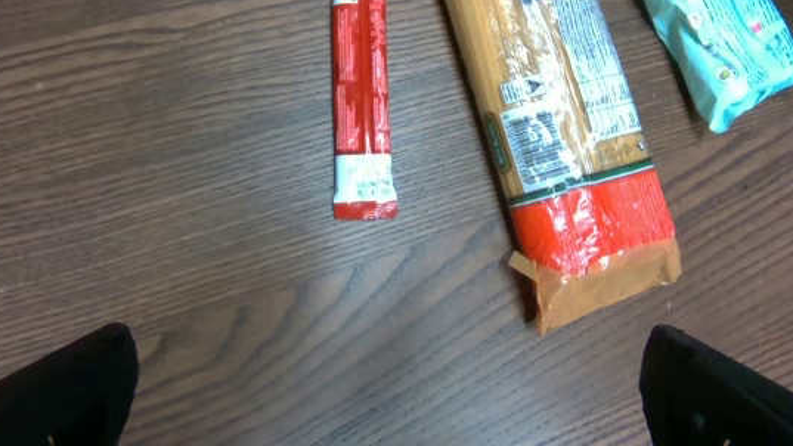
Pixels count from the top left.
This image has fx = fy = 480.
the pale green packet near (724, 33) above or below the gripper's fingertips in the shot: above
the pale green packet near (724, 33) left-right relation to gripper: right
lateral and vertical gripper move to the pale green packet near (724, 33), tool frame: 0.194 m to the right, then 0.029 m up
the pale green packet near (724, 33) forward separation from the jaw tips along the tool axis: 0.208 m
